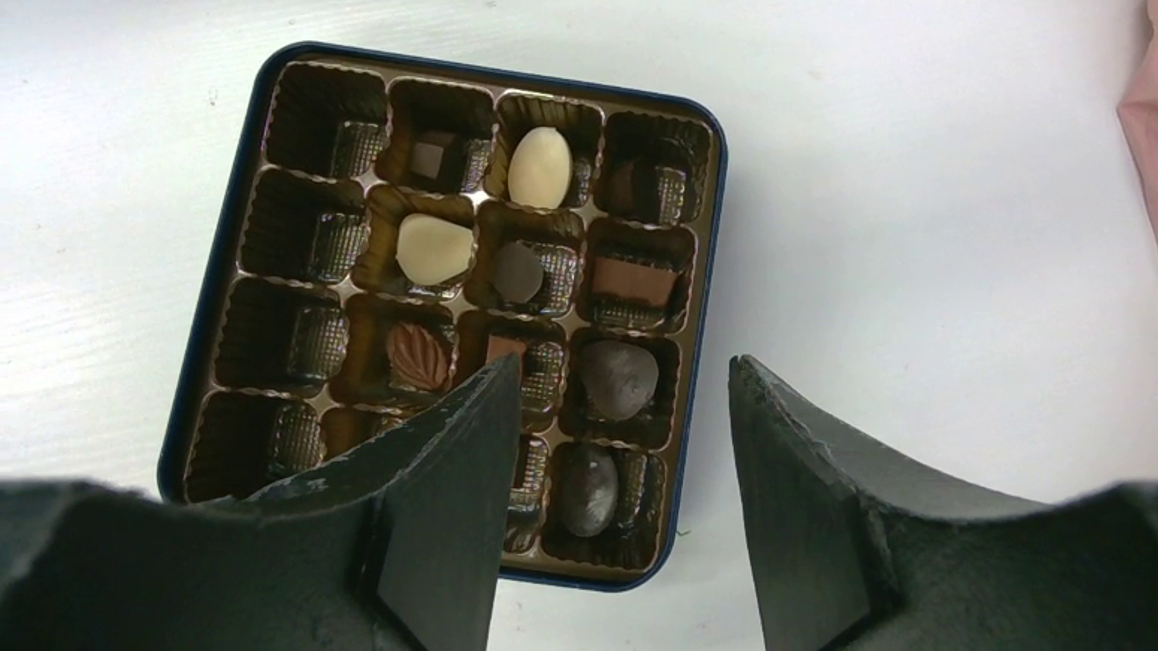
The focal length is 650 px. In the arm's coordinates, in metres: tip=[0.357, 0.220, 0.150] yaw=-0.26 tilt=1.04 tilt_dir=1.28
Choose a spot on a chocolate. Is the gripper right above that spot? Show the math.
Chocolate: at (617, 366)
Spot straight below the gripper: (610, 379)
Offset right in the picture: about 0.003 m
Offset up in the picture: about 0.006 m
Picture right, in the arm's axes = (cos(yaw), sin(yaw)) = (cos(-0.26), sin(-0.26)) = (0.966, -0.257)
Picture up, in the arm's axes = (-sin(yaw), cos(yaw)) = (0.257, 0.966)
Move = offset right * picture right + offset up * picture up = 0.003 * (0.966, -0.257) + 0.006 * (0.257, 0.966) = (0.004, 0.005) m
Goal = tip + move = (0.357, 0.220) + (0.004, 0.005) = (0.361, 0.225) m
Distance to move = sqrt(0.004^2 + 0.005^2) = 0.006 m
Lined up (within 0.02 m)? 0.006 < 0.02, so yes
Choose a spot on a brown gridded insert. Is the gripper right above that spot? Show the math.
Brown gridded insert: at (389, 139)
Spot straight below the gripper: (610, 379)
Offset right in the picture: about -0.089 m
Offset up in the picture: about 0.093 m
Picture right, in the arm's axes = (cos(yaw), sin(yaw)) = (cos(-0.26), sin(-0.26)) = (0.966, -0.257)
Picture up, in the arm's axes = (-sin(yaw), cos(yaw)) = (0.257, 0.966)
Move = offset right * picture right + offset up * picture up = -0.089 * (0.966, -0.257) + 0.093 * (0.257, 0.966) = (-0.062, 0.113) m
Goal = tip + move = (0.357, 0.220) + (-0.062, 0.113) = (0.295, 0.333) m
Distance to move = sqrt((-0.062)^2 + 0.113^2) = 0.129 m
Lined up (within 0.02 m)? 0.129 >= 0.02, so no
